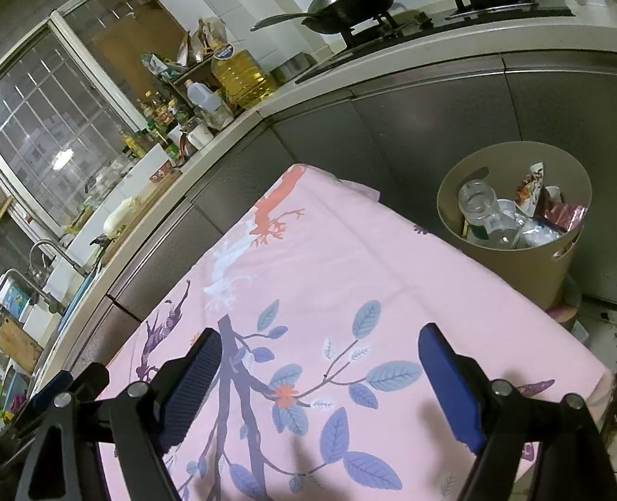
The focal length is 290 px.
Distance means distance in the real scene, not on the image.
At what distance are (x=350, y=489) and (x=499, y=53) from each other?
60.2 cm

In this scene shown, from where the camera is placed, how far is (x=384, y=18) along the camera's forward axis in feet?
2.239

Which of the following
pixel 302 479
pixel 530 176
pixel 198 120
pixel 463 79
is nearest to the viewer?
pixel 302 479

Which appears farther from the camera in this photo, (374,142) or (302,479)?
(374,142)

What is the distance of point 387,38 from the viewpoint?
53.1 cm

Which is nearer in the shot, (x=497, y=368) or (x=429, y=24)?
(x=497, y=368)

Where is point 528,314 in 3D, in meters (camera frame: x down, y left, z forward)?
(0.049, -0.170, 0.172)

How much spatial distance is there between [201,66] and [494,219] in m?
1.325

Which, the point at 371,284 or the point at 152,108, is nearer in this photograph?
the point at 371,284

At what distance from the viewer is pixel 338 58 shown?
0.676 metres

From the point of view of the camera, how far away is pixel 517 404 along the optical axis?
6.0 centimetres

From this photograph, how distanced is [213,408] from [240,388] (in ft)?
0.161

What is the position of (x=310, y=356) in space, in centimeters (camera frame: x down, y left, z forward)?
(10.7, -0.2, 27.6)

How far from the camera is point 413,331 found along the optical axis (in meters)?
0.231

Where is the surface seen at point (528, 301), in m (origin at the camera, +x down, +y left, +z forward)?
(0.040, -0.174, 0.177)

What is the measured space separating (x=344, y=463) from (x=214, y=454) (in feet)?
0.529

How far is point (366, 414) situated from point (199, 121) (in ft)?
3.845

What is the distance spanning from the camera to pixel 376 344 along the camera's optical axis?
245 mm

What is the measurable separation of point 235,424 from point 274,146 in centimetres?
88.0

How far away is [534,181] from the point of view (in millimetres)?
274

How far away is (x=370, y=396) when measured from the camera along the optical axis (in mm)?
217

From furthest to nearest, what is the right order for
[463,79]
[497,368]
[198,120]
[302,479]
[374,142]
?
[198,120]
[374,142]
[463,79]
[302,479]
[497,368]

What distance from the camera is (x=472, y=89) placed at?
40.3 cm
